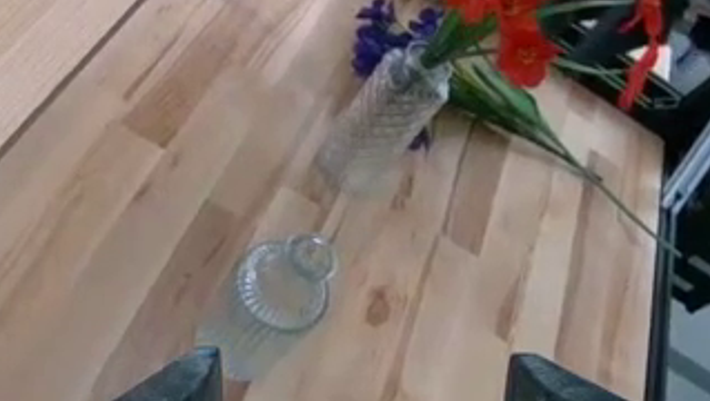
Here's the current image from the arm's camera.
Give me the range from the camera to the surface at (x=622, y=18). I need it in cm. From the lens, the surface at (x=622, y=18) is about 47.7 cm away.
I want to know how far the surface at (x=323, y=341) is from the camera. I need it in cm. From the viewpoint of this photo, the surface at (x=323, y=341) is 50.7 cm away.
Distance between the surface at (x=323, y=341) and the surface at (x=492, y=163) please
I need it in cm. The surface at (x=323, y=341) and the surface at (x=492, y=163) sit about 27.1 cm from each other.
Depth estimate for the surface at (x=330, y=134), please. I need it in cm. The camera is separated from the surface at (x=330, y=134) by 58.8 cm.
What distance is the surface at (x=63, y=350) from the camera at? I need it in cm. In this image, the depth of the surface at (x=63, y=350) is roughly 42.0 cm.
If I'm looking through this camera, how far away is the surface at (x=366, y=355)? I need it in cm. Relative to the camera, the surface at (x=366, y=355) sits at a depth of 51.6 cm.
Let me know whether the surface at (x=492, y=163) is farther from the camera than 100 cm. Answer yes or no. No.
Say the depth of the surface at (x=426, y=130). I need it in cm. In this image, the depth of the surface at (x=426, y=130) is roughly 67.0 cm.
